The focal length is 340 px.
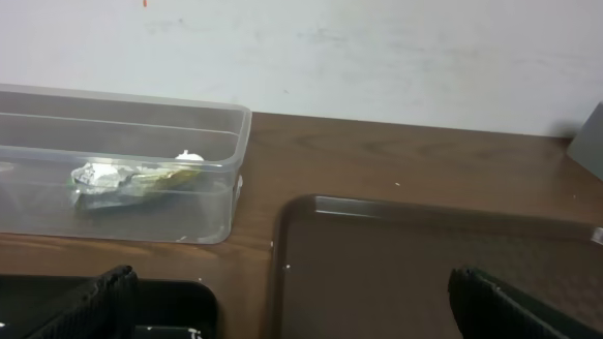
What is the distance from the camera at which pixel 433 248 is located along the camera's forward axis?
1.173 feet

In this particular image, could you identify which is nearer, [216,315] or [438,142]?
[216,315]

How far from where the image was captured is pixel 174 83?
1.888 feet

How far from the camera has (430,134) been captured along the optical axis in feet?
2.037

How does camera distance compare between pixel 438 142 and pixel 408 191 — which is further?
pixel 438 142

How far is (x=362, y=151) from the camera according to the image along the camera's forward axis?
0.534 metres

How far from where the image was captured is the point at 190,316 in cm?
24.8

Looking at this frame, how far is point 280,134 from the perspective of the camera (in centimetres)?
54.7

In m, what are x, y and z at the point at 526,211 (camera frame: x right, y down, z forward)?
(0.295, 0.055, 0.443)

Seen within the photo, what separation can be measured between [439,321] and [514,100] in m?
0.532

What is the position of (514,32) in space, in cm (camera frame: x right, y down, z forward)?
(36.6, -23.6, 57.6)

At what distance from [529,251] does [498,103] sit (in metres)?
0.369

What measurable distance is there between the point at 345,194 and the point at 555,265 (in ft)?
0.769

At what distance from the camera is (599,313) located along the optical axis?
1.018ft

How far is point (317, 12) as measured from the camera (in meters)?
0.536

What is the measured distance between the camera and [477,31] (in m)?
0.570

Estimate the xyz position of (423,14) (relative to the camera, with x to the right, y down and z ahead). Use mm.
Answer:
(200, -255, 550)

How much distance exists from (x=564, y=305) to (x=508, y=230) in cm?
10.1

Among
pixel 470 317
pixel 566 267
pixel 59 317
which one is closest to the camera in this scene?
pixel 59 317

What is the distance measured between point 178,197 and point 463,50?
543 millimetres

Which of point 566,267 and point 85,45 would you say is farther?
point 85,45

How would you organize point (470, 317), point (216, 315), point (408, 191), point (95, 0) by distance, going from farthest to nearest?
point (95, 0) > point (408, 191) > point (216, 315) > point (470, 317)

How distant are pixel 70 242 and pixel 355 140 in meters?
0.415
